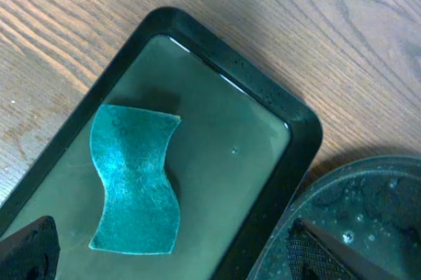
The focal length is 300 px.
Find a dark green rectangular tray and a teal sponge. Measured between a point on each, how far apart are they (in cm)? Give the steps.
Dark green rectangular tray: at (245, 137), depth: about 29.0 cm
Teal sponge: at (136, 181), depth: about 23.5 cm
Gap across the image: about 10.5 cm
Depth gap = 29.0 - 23.5 = 5.5 cm
Straight-line distance = sqrt(gap across the image^2 + depth gap^2) = sqrt(10.5^2 + 5.5^2) = 11.9 cm
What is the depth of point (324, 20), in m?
0.32
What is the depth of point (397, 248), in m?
0.31
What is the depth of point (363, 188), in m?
0.31
